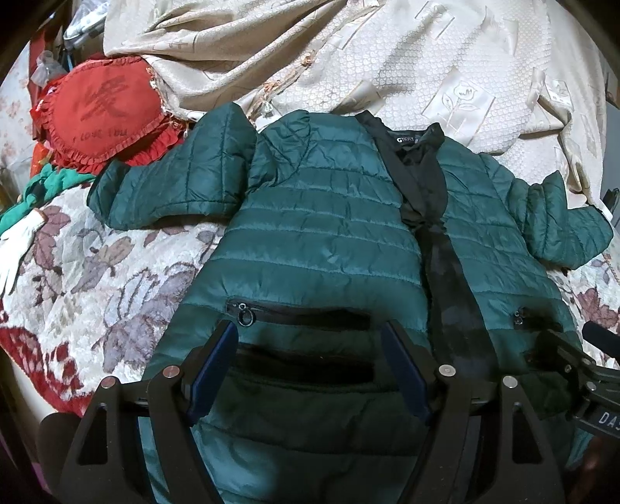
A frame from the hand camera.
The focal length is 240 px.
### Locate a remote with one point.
I don't see a remote.

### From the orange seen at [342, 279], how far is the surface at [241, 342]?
This photo doesn't show any orange.

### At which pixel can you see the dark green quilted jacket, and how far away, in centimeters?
[329, 233], 24.2 cm

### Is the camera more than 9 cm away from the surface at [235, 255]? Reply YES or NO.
YES.

